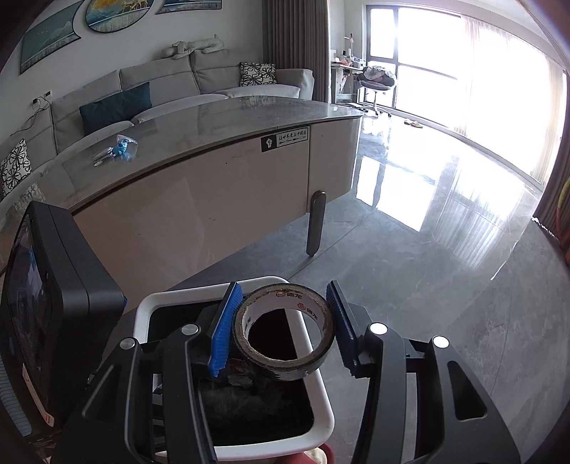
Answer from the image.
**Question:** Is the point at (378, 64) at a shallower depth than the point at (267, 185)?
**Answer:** No

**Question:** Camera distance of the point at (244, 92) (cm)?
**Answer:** Approx. 148 cm

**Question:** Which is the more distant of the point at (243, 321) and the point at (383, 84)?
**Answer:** The point at (383, 84)

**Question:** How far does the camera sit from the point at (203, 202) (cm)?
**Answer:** Approx. 34 cm

